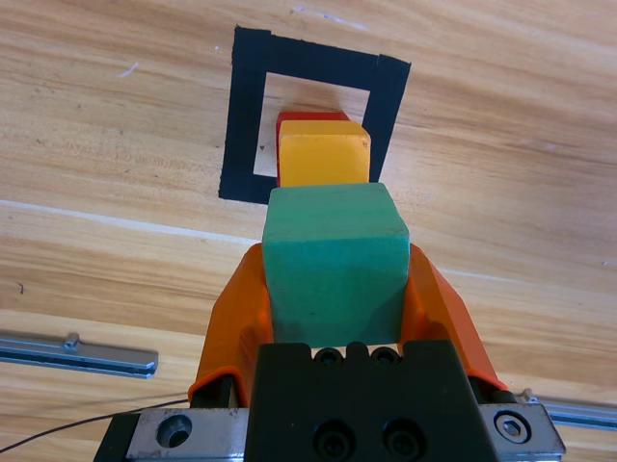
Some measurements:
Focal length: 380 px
Need depth of the tape square located at x=245, y=125 from the camera. I need it in cm. Reply in plain English.
Around 23.3 cm.
Estimate the camera's range to the green cube located at x=335, y=263. I need it in cm. Reply in plain English.
I'd estimate 10.9 cm.
What depth would a depth sensor at the camera report for the yellow cube located at x=323, y=160 in cm? Reply in plain English.
Somewhere near 16.1 cm.
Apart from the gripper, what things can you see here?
Green, yellow and red blocks, a black square outline, metal rails, a thin cable, a wooden surface
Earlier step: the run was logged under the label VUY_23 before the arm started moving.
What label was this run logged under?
The run was logged under the label VUY_23.
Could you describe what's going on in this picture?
A gripper with orange fingers is holding a green cube above a wooden surface. Beyond it are a yellow block and a partly hidden red one, by a black square outline. Metal rails sit at the left and right, and a thin dark cable runs in from the lower left.
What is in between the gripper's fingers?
A green cube is between the gripper's fingers.
